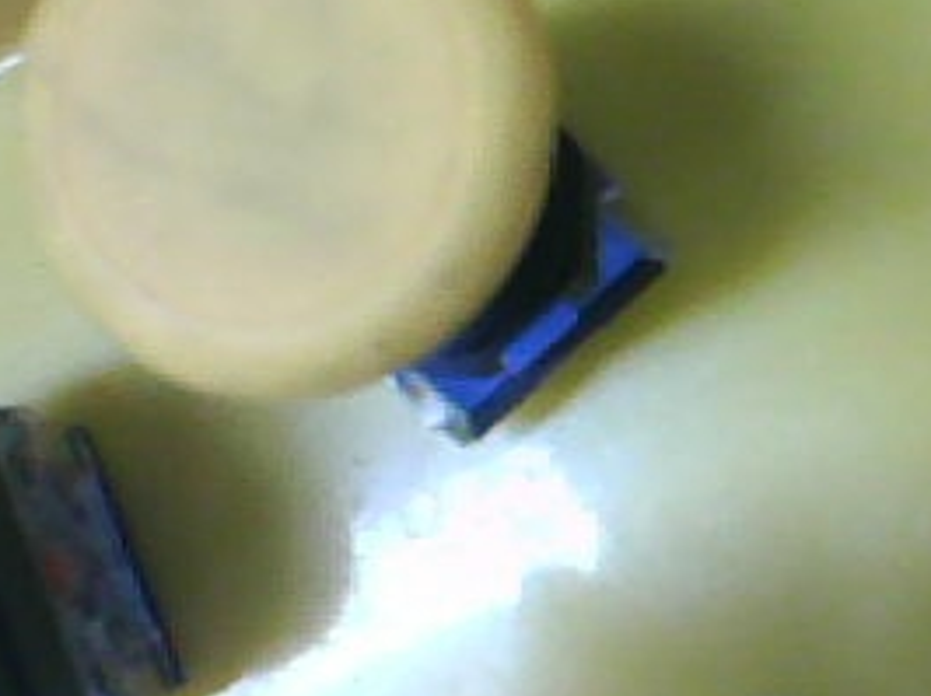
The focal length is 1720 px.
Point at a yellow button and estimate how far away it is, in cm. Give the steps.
Location: (288, 61)
Edges: (29, 120), (554, 120)
Size in the image = 554 - 29 = 525 px
Actual size ~ 3.7 cm
Depth = focal length * actual size / size in the image = 1720 * 3.7 / 525 = 12.1 cm
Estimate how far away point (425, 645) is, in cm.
19.3
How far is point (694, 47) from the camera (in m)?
0.19
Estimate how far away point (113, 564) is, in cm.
19.4
